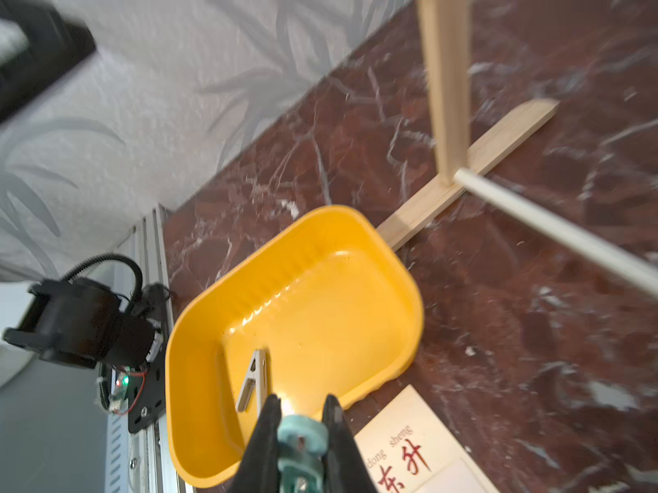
Between point (354,414) and point (12,243), the more distant from the lens is point (12,243).
The distance from point (496,188) to point (325,292) is 19 centimeters.
Looking at point (30,144) and point (165,211), what sits nearer the lens is point (30,144).
The camera sees point (40,384) at a depth of 44 centimeters.
The photo places point (496,188) at a depth of 27 centimeters.
Along the camera's viewing axis, point (325,292) is 31 centimeters out.
Between point (40,384) and point (354,414), the distance is 59 centimeters.
